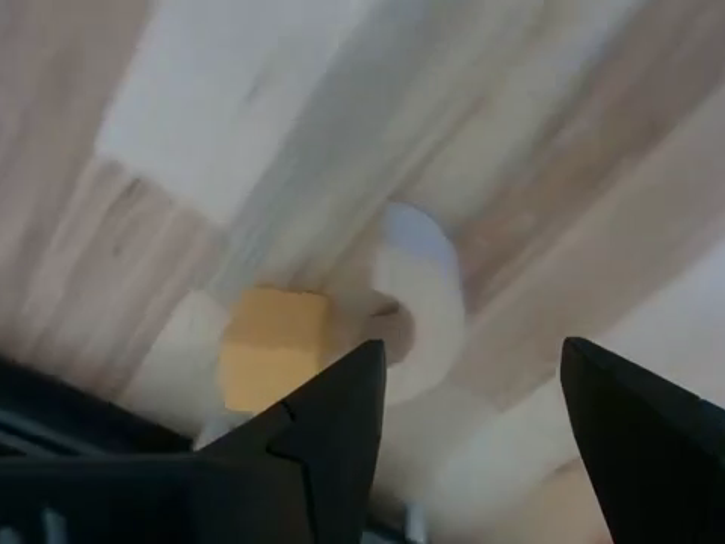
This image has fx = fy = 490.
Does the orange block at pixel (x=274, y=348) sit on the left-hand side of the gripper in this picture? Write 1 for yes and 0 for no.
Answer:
1
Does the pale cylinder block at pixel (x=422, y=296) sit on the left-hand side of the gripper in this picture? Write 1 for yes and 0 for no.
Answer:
1
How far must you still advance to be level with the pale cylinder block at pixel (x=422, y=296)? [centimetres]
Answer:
approx. 4.2 cm
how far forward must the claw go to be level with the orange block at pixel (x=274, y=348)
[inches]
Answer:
approx. 1.5 in
